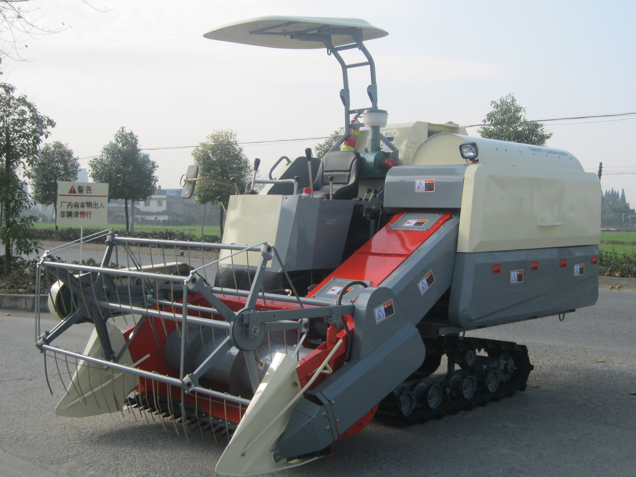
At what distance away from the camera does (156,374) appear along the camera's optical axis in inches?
159

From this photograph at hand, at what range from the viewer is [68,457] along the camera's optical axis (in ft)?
14.3

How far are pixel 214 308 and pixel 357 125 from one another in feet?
10.8

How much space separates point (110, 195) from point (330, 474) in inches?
1248

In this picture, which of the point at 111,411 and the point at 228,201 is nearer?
the point at 111,411

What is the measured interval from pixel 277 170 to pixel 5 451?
3796mm

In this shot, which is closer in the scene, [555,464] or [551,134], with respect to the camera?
[555,464]

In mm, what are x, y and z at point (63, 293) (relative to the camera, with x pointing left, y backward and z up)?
(1890, -4858, -410)

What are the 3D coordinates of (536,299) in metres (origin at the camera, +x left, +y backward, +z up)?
(-1.92, -5.69, -0.53)

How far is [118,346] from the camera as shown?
4.99m

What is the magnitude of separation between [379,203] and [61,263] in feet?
8.96

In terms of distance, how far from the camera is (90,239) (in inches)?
184

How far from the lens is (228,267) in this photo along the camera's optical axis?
5.66 m

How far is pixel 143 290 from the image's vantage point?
4.64 m

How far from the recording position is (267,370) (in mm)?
4397

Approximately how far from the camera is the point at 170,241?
434 cm

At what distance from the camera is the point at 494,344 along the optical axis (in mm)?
5947

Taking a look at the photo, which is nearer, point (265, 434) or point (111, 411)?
point (265, 434)

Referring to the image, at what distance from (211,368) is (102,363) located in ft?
2.56

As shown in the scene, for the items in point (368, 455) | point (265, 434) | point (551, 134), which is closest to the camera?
point (265, 434)

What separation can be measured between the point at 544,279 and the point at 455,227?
3.96 ft

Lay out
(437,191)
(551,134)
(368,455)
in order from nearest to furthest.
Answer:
(368,455) < (437,191) < (551,134)

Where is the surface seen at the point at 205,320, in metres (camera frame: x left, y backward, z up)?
(0.67, -3.87, -0.49)
